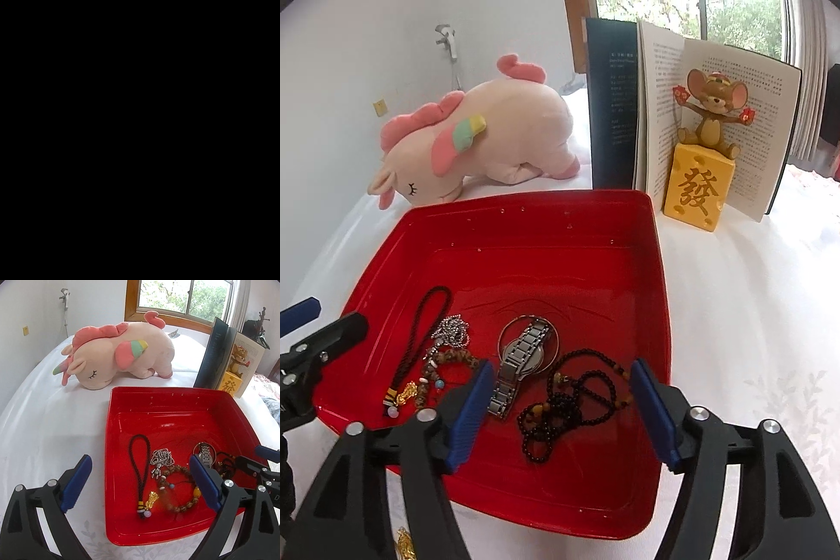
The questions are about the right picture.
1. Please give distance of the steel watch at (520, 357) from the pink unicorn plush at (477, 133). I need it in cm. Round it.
Just about 26 cm.
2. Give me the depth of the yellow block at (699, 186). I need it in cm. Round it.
That's 24 cm.
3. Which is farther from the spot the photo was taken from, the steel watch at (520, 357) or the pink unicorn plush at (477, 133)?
The pink unicorn plush, by depth.
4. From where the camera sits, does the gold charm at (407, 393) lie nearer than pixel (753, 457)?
nope
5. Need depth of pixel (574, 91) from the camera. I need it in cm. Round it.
The camera is 29 cm from pixel (574, 91).
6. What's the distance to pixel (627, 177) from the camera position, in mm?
Pixel (627, 177) sits about 258 mm away.
